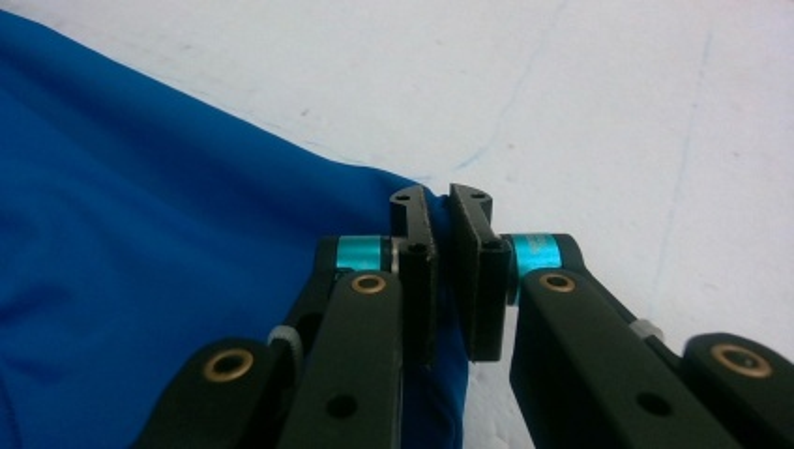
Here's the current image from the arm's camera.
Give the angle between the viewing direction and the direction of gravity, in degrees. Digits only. 30
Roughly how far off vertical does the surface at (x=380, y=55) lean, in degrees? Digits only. 90
